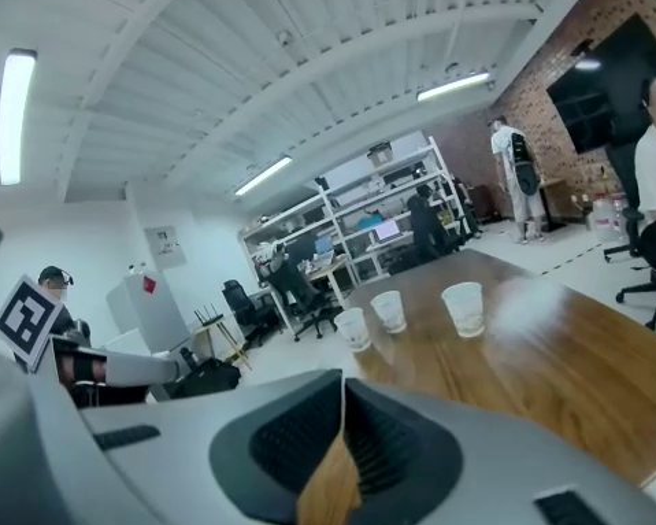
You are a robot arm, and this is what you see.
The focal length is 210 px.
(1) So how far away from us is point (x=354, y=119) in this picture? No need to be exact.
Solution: 3.1 meters or so.
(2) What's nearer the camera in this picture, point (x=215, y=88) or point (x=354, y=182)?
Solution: Point (x=215, y=88) is in front.
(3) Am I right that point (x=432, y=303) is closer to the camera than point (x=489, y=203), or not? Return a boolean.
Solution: True
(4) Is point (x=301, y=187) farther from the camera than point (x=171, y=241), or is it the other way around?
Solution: Point (x=301, y=187) lies farther out.
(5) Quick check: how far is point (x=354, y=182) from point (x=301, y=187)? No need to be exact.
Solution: roughly 1.6 meters
